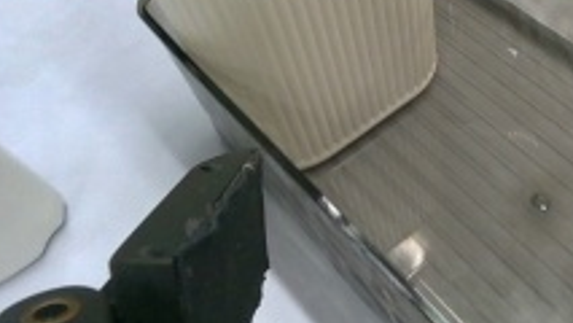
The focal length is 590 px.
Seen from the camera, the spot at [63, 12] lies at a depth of 35.0 centimetres.
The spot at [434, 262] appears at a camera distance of 21.4 centimetres.
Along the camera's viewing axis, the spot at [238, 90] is 20.3 centimetres out.
